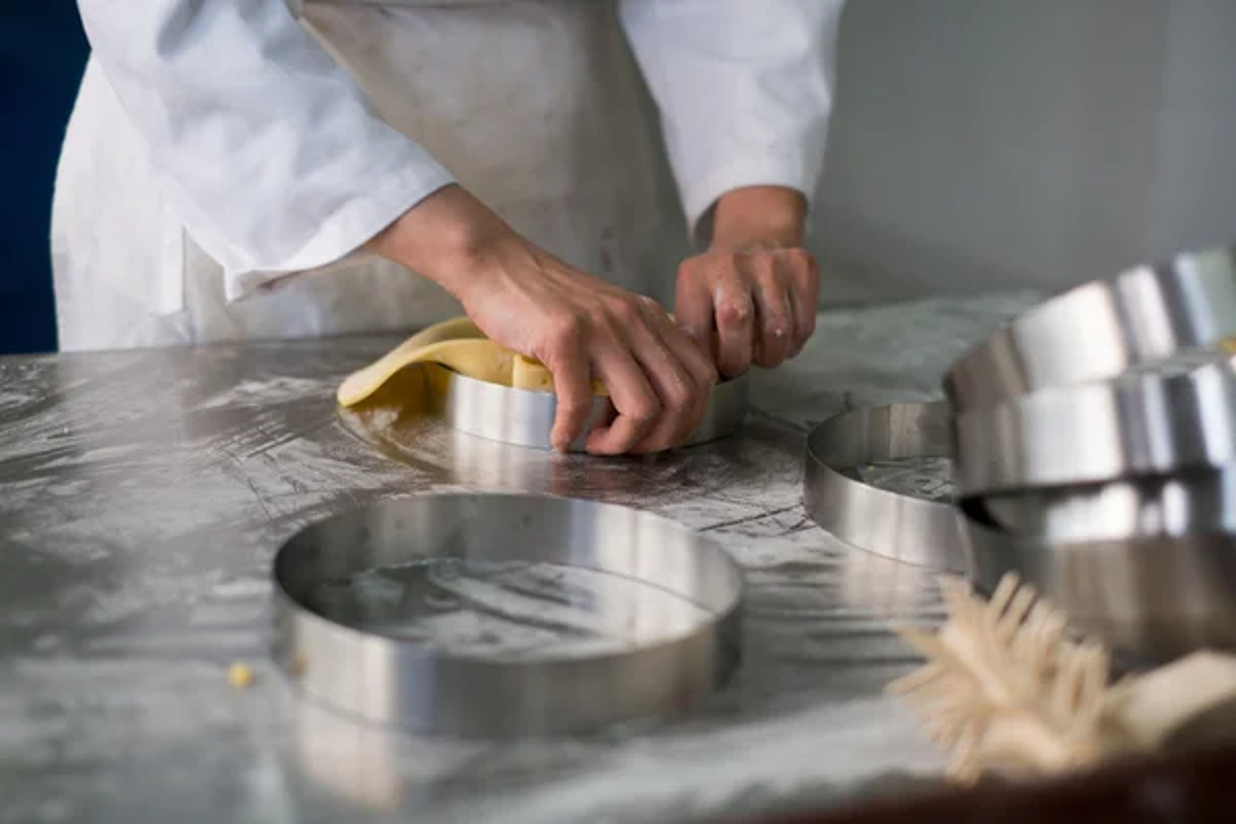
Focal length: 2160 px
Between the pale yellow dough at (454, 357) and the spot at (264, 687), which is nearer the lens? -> The spot at (264, 687)
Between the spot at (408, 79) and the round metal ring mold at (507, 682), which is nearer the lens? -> The round metal ring mold at (507, 682)
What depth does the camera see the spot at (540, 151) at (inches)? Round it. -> 60 in
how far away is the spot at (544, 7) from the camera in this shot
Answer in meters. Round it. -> 1.51 m
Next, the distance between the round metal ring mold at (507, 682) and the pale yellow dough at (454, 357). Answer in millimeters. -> 412 mm
